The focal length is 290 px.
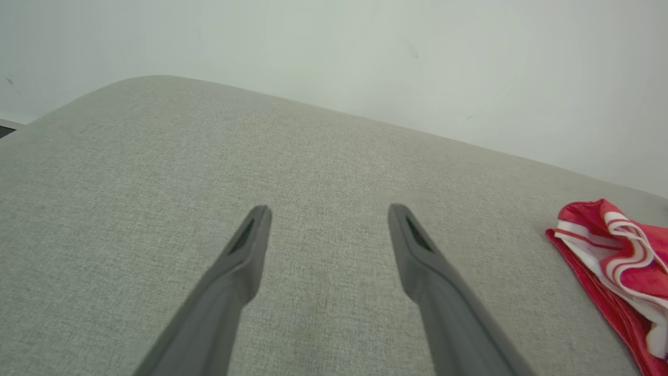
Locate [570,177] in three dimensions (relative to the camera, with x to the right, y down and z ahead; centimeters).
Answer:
(34.6, -1.5, 43.5)

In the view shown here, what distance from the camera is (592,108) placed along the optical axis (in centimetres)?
59.9

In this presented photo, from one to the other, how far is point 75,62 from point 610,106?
1159 millimetres

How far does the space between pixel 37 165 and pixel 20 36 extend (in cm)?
66.8

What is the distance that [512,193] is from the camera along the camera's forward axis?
0.332 metres

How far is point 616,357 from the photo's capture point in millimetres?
206

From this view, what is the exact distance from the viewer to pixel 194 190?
22.9 cm

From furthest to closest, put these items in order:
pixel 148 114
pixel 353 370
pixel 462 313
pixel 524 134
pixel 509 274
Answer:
1. pixel 524 134
2. pixel 148 114
3. pixel 509 274
4. pixel 353 370
5. pixel 462 313

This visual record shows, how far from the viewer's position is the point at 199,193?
22.7cm

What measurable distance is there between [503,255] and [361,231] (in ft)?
0.397

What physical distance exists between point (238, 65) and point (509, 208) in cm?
54.1

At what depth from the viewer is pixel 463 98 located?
60.0cm

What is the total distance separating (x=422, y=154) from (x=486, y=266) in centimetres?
16.2

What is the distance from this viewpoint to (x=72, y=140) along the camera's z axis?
256mm

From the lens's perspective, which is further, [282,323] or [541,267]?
[541,267]

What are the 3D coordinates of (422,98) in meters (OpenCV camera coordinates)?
(0.181, -0.185, 0.603)

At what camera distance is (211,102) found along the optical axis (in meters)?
0.367

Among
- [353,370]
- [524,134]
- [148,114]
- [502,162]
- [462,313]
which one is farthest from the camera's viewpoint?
[524,134]

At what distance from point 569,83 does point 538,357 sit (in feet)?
1.951

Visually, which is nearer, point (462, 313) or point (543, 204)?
point (462, 313)

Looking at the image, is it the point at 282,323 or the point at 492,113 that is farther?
the point at 492,113

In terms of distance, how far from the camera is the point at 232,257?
8.0 cm

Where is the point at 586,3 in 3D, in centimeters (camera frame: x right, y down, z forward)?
(43.8, -31.9, 48.5)
